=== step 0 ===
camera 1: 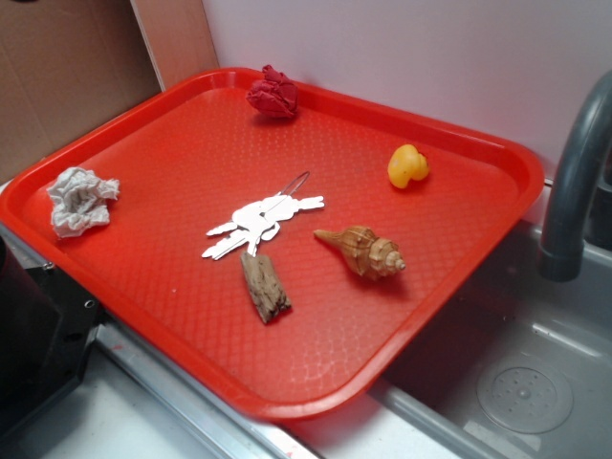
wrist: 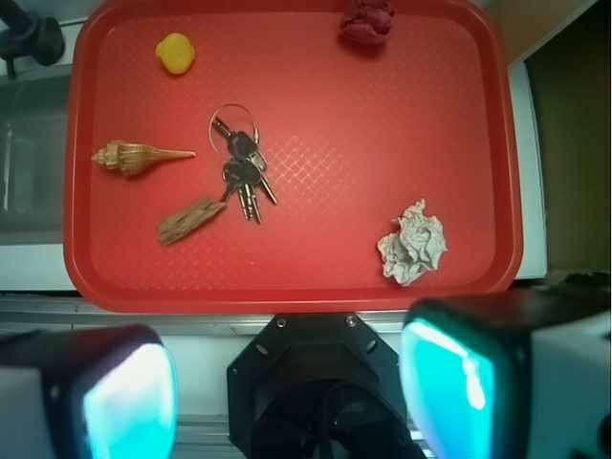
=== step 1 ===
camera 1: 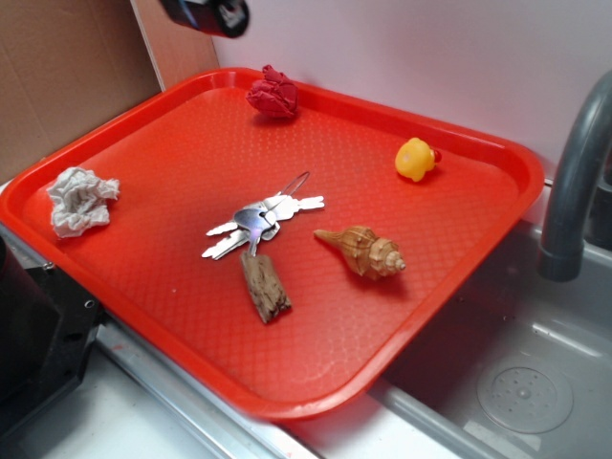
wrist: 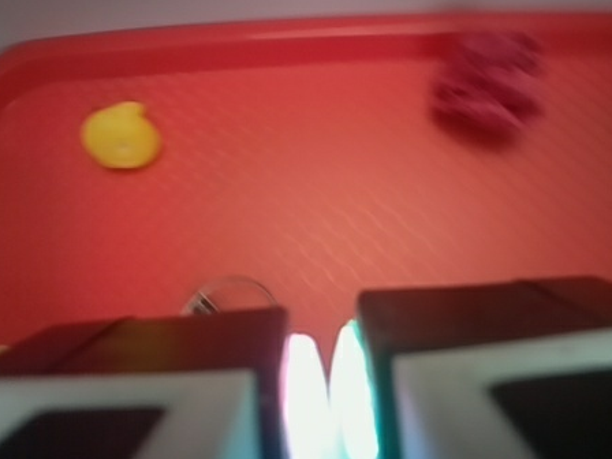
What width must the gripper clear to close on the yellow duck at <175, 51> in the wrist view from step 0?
3.1cm.
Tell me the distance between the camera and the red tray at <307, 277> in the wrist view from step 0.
28.0cm.
